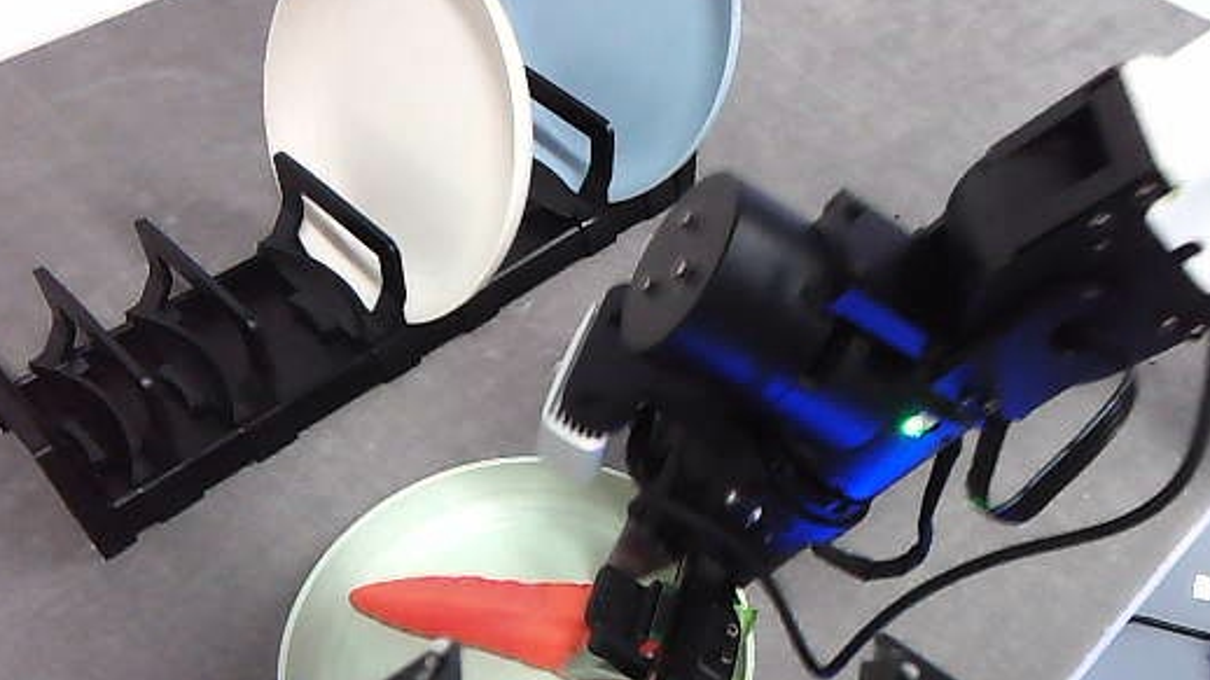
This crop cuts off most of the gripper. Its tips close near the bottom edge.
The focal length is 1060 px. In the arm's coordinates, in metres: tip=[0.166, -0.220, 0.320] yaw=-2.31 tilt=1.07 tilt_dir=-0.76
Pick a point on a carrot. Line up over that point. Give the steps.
Carrot: at (533, 622)
Going straight down, the gripper lands: below the image
Error right in the image ≈ -0.047 m
Error up in the image ≈ 0.186 m
Image right, in the arm's axes = (cos(yaw), sin(yaw)) = (cos(-2.31), sin(-2.31)) = (-0.674, -0.739)
Image up, in the arm's axes = (-sin(yaw), cos(yaw)) = (0.739, -0.674)
Move = error right × image right + error up × image up = -0.047 × (-0.674, -0.739) + 0.186 × (0.739, -0.674) = (0.169, -0.091) m
New position = tip + move = (0.166, -0.220) + (0.169, -0.091) = (0.335, -0.311) m
Distance to move = √(0.169² + (-0.091)²) = 0.192 m
Lined up before the move (within 0.02 m)? 0.192 ≥ 0.02, so no
